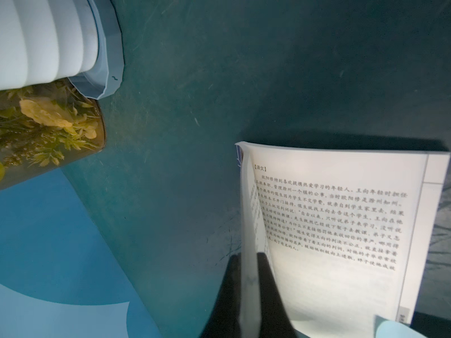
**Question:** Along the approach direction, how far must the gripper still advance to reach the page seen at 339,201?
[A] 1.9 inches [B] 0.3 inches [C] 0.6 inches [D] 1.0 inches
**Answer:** A

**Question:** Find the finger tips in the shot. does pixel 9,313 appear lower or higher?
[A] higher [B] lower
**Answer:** B

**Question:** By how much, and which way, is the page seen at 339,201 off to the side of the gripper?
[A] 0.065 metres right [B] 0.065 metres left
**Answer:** A

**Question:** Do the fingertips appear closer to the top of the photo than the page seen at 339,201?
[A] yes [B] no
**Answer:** B

